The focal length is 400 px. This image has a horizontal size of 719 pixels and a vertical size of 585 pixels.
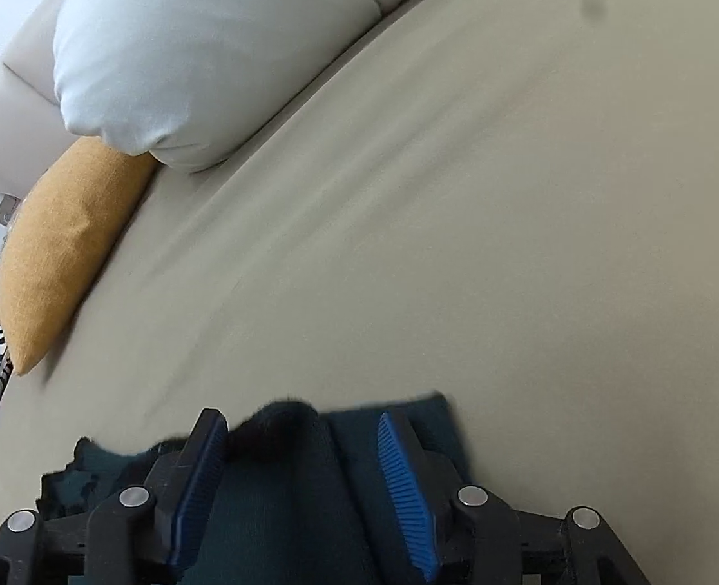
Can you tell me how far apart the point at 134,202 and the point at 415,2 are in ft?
1.202

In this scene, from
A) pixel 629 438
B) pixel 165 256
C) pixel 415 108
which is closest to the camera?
pixel 629 438

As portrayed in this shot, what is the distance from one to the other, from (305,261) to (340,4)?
0.174 metres

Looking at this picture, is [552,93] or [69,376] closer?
[552,93]

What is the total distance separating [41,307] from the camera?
0.321m

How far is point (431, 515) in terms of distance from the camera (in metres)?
0.069

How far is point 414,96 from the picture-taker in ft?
0.587

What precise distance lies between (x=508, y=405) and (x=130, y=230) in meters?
0.397

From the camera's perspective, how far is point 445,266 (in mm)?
135

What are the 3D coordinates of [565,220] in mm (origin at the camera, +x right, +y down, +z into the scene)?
(67, -24, 115)

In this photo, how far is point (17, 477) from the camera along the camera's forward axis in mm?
280

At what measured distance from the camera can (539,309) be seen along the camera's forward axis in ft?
0.366

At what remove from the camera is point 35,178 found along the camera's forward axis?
1033 mm

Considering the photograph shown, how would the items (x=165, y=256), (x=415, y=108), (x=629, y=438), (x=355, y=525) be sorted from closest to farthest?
1. (x=629, y=438)
2. (x=355, y=525)
3. (x=415, y=108)
4. (x=165, y=256)

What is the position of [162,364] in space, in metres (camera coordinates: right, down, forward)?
(-0.111, 0.040, 0.203)

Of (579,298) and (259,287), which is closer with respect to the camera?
(579,298)

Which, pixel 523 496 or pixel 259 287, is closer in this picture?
pixel 523 496

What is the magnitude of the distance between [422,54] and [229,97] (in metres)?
0.119

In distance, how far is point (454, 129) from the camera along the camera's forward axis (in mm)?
156

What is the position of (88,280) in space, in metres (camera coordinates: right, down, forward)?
(-0.296, -0.019, 0.368)

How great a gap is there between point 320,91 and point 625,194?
18.9cm

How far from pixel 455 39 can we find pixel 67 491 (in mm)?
375

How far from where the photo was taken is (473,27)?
0.179m
